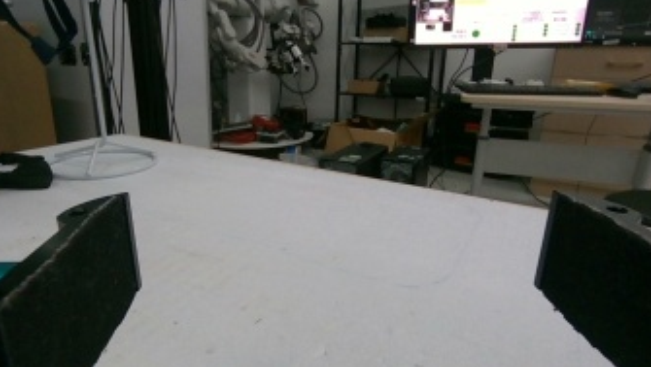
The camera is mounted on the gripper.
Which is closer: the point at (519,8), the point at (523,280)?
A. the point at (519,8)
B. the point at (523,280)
B
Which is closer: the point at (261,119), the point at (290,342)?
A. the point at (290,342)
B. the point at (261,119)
A
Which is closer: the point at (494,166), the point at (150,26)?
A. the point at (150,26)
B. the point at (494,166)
A
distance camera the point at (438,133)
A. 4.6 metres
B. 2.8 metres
B
